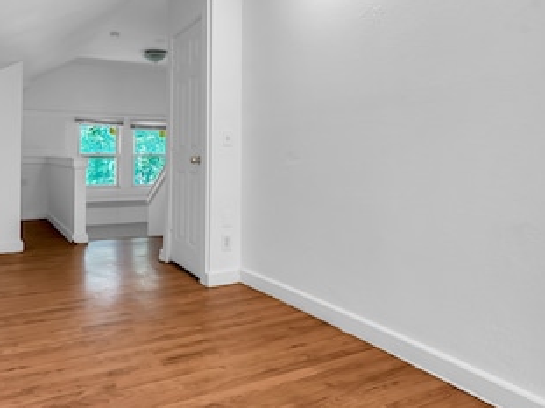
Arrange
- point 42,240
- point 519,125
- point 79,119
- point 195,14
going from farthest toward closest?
point 79,119 → point 42,240 → point 195,14 → point 519,125

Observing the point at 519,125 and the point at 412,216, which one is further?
the point at 412,216

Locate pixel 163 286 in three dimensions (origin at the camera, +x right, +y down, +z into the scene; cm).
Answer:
(-84, 60, 335)

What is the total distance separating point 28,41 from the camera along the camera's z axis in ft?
10.3

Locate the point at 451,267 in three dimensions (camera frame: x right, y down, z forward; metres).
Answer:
(0.74, 0.25, 2.05)

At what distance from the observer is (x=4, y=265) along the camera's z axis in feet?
12.5

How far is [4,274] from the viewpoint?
3542 millimetres

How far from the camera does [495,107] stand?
72.5 inches

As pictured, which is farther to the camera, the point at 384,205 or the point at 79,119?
the point at 79,119

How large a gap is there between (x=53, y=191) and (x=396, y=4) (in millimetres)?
5437

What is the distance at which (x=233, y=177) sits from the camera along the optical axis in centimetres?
342

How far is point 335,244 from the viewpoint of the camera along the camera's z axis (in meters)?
2.66

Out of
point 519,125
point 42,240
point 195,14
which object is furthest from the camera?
point 42,240

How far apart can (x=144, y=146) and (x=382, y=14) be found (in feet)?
20.4

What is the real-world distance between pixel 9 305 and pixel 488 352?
2.69 metres

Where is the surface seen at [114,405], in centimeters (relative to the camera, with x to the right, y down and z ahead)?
(-62, 76, 174)

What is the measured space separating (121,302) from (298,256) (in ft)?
3.99

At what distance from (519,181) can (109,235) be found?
4.99m

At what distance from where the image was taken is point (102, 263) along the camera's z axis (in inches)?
158

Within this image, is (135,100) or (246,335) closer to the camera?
(246,335)

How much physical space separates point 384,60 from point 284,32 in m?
0.92

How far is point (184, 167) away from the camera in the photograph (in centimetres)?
370

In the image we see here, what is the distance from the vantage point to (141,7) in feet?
13.3
